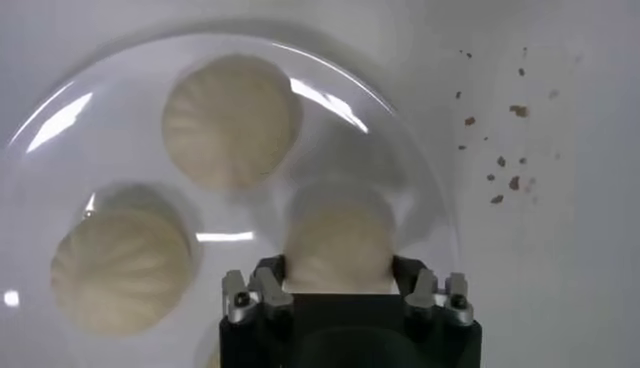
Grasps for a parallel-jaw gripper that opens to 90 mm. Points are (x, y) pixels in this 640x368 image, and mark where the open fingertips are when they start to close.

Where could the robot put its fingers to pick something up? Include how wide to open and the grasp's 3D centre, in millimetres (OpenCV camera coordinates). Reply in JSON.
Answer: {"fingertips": [[83, 211], [173, 315]], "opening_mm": 90, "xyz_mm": [-130, 53, 217]}

